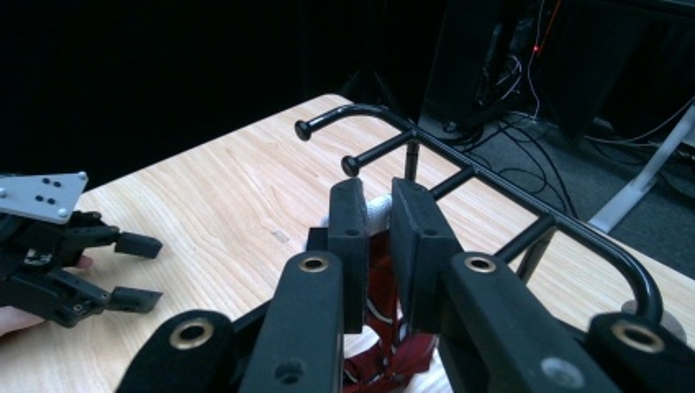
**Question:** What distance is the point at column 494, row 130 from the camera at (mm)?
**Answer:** 1727

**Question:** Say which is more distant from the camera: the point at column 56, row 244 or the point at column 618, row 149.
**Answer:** point at column 618, row 149

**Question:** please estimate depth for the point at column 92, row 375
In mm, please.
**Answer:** 289

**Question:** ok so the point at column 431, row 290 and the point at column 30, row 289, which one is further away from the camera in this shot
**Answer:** point at column 30, row 289

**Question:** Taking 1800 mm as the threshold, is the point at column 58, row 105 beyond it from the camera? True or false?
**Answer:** false

